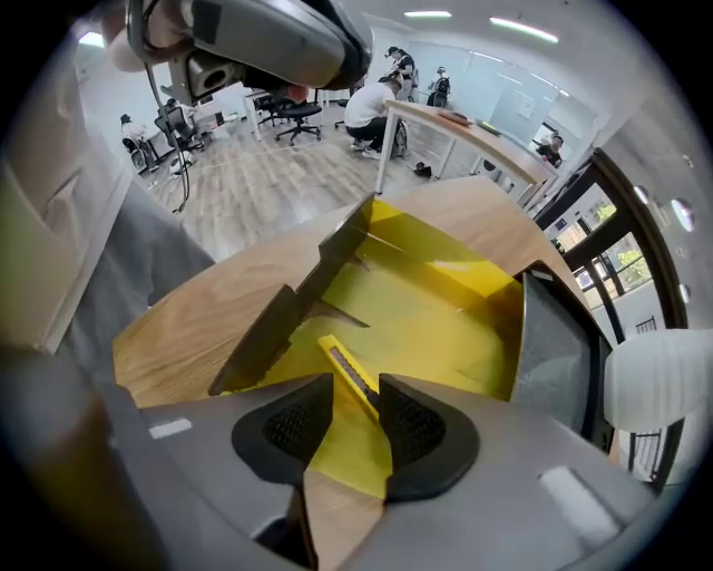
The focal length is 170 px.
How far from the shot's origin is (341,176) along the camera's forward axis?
56.07 inches

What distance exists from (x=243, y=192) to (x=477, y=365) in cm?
187.3

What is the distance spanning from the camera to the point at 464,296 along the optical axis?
0.17 meters

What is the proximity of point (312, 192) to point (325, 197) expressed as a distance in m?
0.14

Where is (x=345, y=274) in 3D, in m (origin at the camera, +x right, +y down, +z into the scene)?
(-0.011, -0.014, 0.176)

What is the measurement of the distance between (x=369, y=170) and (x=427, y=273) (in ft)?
5.93

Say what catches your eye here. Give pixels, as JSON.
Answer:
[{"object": "yellow utility knife", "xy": [347, 374]}]

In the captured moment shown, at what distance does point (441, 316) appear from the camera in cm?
16.2

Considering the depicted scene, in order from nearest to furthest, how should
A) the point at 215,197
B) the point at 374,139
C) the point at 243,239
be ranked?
the point at 243,239 → the point at 215,197 → the point at 374,139

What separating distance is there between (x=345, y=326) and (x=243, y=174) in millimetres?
2107

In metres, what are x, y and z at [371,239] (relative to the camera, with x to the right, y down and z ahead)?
(0.018, -0.059, 0.197)

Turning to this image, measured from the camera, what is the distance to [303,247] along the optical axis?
0.19 m

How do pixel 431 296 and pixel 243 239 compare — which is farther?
pixel 243 239

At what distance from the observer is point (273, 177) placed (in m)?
1.36

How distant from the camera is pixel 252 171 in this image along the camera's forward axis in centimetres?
141.0

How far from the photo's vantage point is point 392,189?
4.621 ft

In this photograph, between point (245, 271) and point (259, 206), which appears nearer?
point (245, 271)

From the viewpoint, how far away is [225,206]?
1.17 meters
